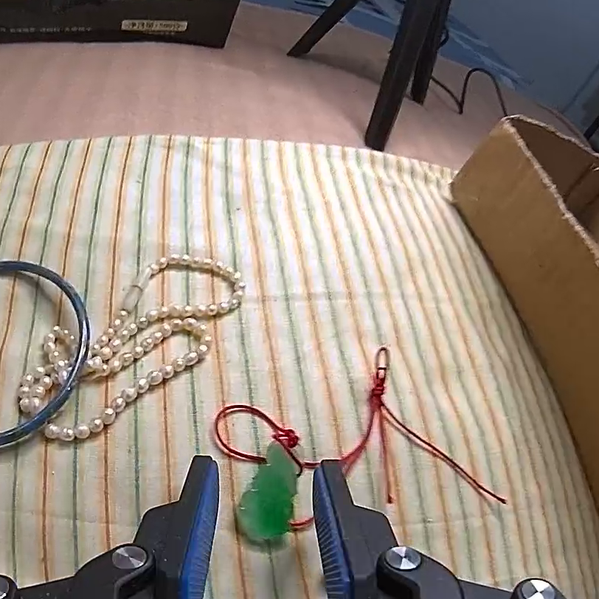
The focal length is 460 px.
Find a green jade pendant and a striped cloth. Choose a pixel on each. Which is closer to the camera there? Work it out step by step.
Green jade pendant: at (266, 504), depth ≈ 13.1 cm
Striped cloth: at (381, 251), depth ≈ 20.3 cm
Compare the depths: 13.1 < 20.3
Closer to the camera: green jade pendant
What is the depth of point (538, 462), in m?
0.169
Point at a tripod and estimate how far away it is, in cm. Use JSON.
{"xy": [426, 22], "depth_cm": 21.5}
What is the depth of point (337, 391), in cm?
15.9
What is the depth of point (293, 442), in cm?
14.2
